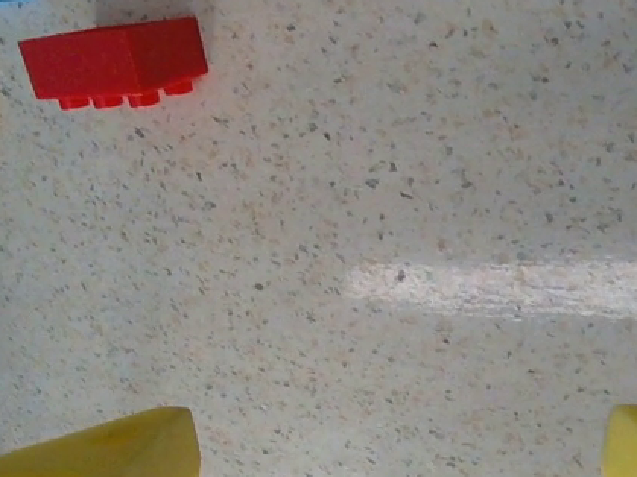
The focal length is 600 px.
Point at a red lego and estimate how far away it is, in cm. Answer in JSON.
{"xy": [102, 67], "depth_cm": 17.9}
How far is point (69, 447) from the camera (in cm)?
7.5
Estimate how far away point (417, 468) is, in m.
0.24
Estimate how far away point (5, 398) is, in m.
0.35
